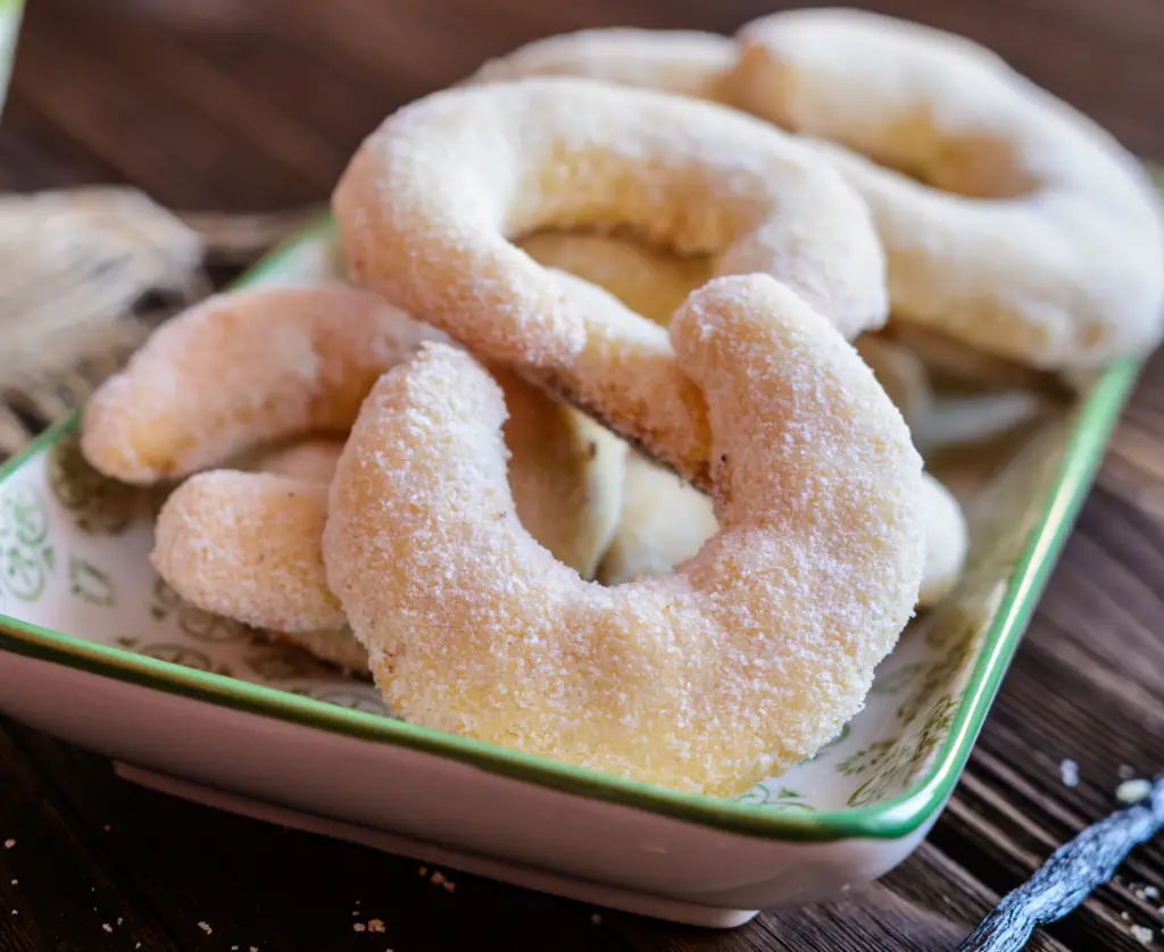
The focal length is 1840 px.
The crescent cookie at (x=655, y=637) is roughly 0.06 metres across.
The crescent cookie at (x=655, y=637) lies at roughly 0.18 metres from the camera.
